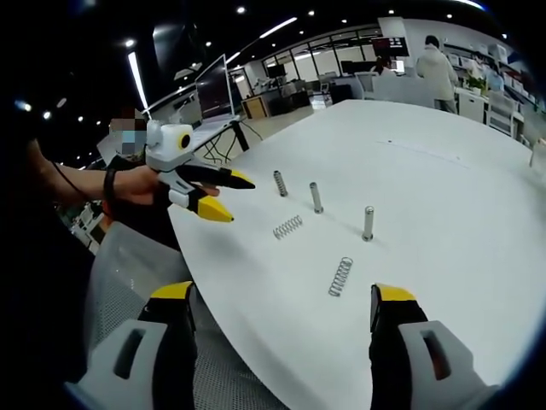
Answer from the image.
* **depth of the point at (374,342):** 6.4 cm
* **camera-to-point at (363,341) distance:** 14.4 cm
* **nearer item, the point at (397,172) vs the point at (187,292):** the point at (187,292)
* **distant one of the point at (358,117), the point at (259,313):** the point at (358,117)
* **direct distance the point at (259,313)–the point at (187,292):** 15.5 cm
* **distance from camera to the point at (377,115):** 62.7 cm
